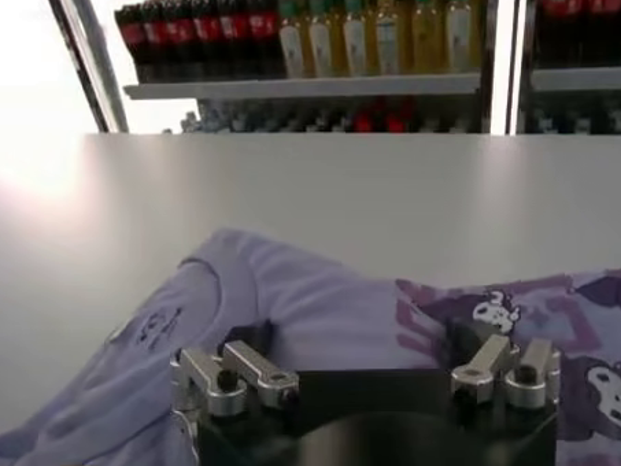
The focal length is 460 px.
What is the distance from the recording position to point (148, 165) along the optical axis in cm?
49.5

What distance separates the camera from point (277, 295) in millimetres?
255

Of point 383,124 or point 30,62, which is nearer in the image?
point 383,124

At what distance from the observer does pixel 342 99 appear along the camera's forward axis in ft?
4.100

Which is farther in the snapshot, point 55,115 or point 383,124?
point 55,115

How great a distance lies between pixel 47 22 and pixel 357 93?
169.4cm

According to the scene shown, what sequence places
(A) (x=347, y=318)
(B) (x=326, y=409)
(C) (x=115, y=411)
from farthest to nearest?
(A) (x=347, y=318) → (C) (x=115, y=411) → (B) (x=326, y=409)

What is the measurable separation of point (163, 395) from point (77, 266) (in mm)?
189

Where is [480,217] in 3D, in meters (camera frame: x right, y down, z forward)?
(0.122, -0.011, 0.316)

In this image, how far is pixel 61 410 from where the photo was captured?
20.9 centimetres

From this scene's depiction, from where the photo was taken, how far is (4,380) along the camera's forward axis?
259 mm

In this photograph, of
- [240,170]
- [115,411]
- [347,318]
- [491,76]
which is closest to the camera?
[115,411]

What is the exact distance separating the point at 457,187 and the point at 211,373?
0.257 metres

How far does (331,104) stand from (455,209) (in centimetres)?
100.5

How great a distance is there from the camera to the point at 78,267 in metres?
0.344

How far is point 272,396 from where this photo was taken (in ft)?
0.512

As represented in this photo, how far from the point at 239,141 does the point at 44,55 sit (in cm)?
205.4

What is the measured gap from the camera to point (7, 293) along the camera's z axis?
0.330 meters

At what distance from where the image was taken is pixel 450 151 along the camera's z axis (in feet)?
1.361

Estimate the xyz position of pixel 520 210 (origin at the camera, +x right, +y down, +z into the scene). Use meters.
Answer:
(0.152, -0.016, 0.316)

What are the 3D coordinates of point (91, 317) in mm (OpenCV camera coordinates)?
(-135, 52, 293)

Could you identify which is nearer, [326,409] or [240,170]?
[326,409]

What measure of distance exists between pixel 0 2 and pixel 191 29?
149.1 centimetres
